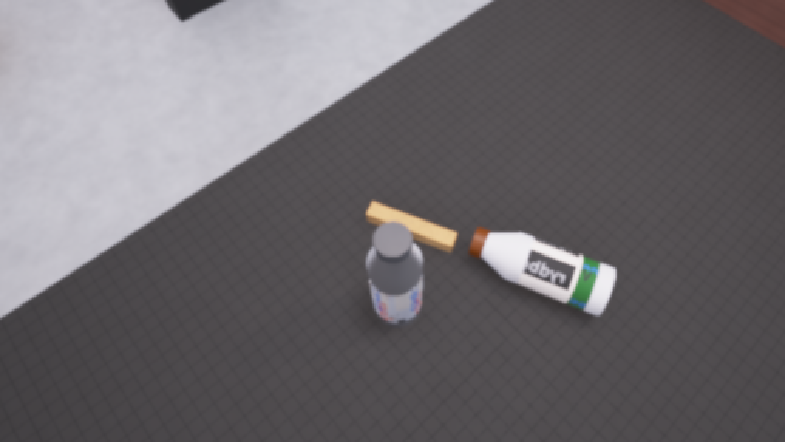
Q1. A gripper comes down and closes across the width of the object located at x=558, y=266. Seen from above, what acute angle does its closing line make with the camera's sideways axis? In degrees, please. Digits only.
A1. 61

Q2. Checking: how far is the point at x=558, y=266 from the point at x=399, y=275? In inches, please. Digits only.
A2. 6.7

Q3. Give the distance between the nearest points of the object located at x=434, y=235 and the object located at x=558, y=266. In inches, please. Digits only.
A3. 0.8

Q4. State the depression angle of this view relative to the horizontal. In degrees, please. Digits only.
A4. 63

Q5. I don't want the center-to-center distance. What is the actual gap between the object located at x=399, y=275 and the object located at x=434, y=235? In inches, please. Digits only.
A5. 1.9

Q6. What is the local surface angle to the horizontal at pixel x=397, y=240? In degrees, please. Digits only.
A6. 0

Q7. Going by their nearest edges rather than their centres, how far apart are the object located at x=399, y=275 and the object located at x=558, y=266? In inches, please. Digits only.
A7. 2.4

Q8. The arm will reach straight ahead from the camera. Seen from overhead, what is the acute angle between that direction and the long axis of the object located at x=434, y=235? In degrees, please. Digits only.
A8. 62

